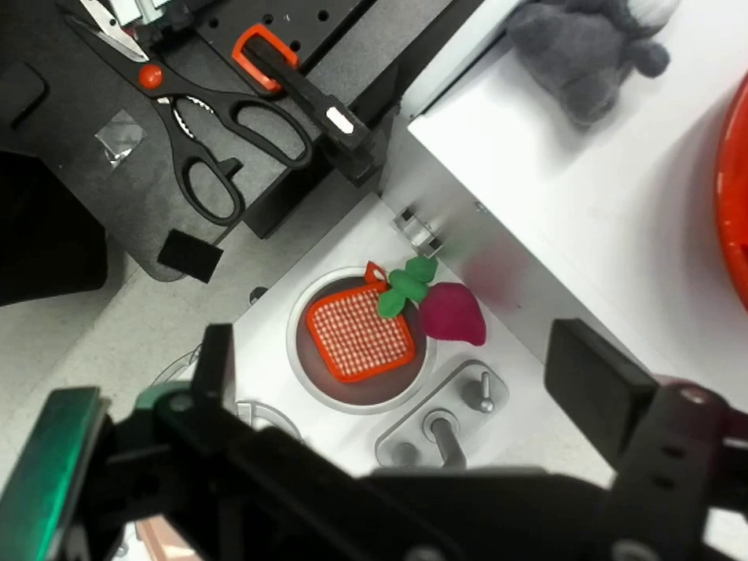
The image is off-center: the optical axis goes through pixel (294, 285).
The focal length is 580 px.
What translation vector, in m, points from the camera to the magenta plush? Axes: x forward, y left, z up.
(0.591, -0.167, -0.032)
